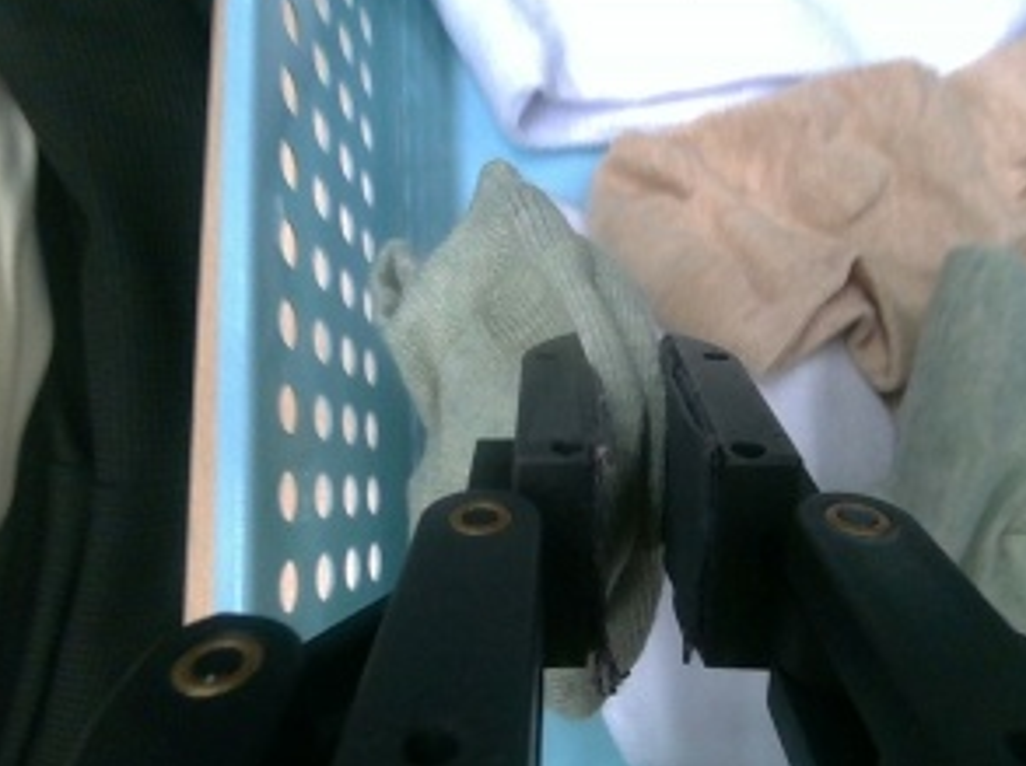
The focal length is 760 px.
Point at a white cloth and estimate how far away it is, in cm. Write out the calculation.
Position in the image: (716, 8)
Endpoints: (456, 48), (989, 48)
Apparent size = 989 − 456 = 533 px
Real size ≈ 14.2 cm
Distance from the camera = focal length × real size / apparent size = 760 × 14.2 / 533 = 20.2 cm
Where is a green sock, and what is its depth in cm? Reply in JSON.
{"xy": [484, 306], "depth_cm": 11.7}
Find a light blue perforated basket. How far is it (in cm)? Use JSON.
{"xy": [278, 211], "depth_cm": 13.5}
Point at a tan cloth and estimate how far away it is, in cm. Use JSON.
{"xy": [842, 211], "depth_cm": 18.6}
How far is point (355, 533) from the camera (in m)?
0.162
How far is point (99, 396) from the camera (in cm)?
22.1
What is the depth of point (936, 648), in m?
0.055
